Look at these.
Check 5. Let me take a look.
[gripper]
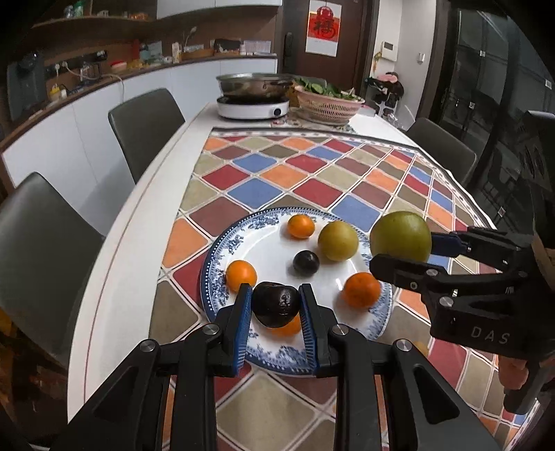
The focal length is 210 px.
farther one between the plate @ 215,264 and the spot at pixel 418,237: plate @ 215,264
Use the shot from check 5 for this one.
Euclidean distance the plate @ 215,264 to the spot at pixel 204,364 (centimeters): 18.0
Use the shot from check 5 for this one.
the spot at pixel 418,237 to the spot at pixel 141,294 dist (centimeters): 27.6
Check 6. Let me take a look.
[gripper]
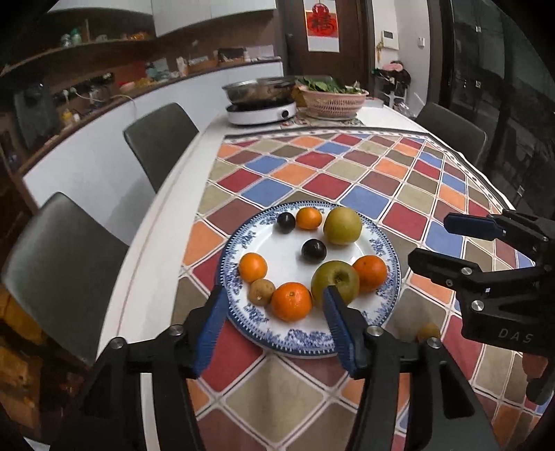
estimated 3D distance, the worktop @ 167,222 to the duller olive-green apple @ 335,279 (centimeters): 29.8
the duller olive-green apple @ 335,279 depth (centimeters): 19.0
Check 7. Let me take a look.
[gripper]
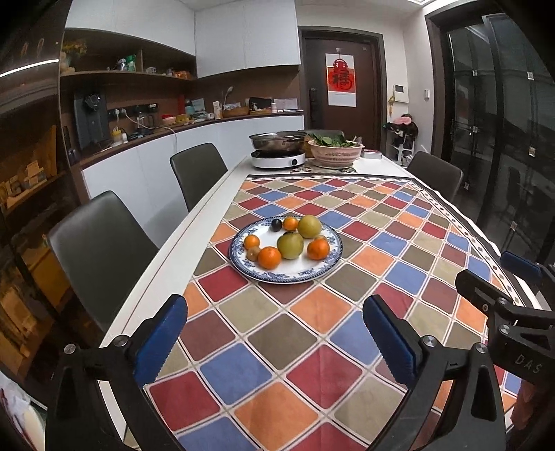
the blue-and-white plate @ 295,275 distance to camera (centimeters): 34.5
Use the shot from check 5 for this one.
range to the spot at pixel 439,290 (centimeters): 8.3
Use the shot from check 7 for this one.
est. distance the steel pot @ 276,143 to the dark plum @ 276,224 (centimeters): 52.0
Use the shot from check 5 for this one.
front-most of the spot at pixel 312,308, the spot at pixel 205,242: spot at pixel 312,308
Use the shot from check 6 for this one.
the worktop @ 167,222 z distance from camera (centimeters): 34.3
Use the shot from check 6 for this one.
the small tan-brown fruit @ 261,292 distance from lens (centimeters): 21.0
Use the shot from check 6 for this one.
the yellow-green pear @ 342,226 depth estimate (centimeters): 23.8
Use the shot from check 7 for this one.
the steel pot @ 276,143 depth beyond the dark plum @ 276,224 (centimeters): 37.2
